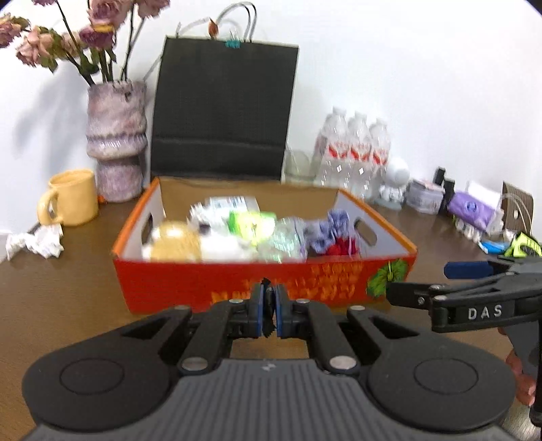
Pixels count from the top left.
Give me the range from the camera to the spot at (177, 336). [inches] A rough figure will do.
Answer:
3
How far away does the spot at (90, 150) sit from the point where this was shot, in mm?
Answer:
378
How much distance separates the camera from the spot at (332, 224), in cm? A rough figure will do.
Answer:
30
